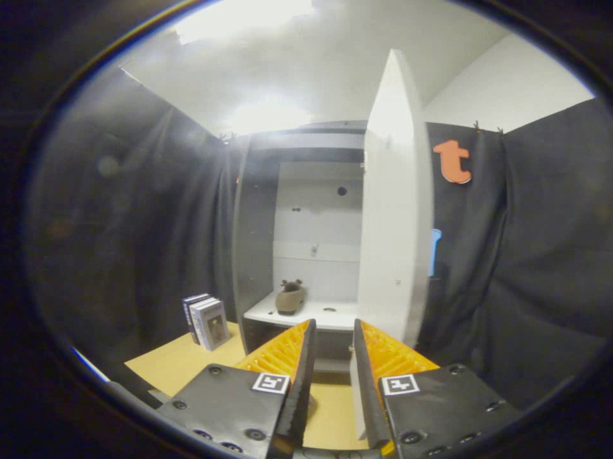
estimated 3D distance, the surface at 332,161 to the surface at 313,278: 529 mm.
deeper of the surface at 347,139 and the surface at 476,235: The surface at 476,235.
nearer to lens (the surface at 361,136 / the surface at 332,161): The surface at 361,136.
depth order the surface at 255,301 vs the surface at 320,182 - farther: The surface at 320,182.
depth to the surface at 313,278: 797 mm.
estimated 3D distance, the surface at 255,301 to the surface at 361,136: 698 mm.
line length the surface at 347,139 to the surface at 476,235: 754 mm.
